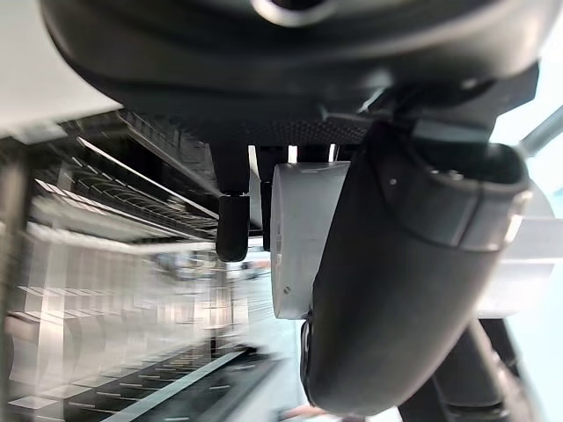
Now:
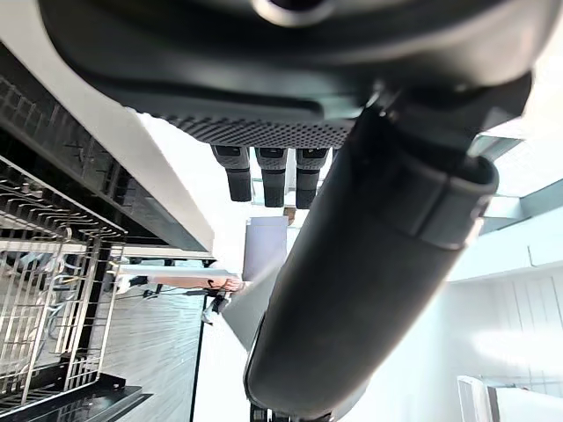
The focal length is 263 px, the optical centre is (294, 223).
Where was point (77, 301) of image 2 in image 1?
[214, 287]
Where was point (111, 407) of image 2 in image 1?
[255, 370]
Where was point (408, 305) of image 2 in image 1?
on the gripper
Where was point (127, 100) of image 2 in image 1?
on the gripper
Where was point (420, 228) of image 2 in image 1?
on the gripper
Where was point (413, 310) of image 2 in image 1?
on the gripper
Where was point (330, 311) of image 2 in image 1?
on the gripper
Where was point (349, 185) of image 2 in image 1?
on the gripper
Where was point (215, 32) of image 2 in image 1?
on the gripper
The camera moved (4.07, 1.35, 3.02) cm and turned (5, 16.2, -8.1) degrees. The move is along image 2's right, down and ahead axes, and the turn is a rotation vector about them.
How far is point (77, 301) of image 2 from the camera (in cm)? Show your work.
Match in image 1: (214, 287)
Lens distortion: small
Corrected for the turn = (214, 287) rotated by (-5, -16.2, 8.1) degrees = (107, 304)
Parallax in x = 107 - 77 = 30 px
Pixels from centre = 107 - 294 = -187 px
Depth = (focal length · move right - pixels from centre · move ahead) / parallax = (263 · 4.07 - (-187) · 3.02) / 30 = (1070.41 - (-564.74)) / 30 = 1635.15 / 30 = 54.5 cm
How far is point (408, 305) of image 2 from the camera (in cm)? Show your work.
Match in image 1: it moves with the camera, so can't triangulate
Depth ≈ 4.9 cm
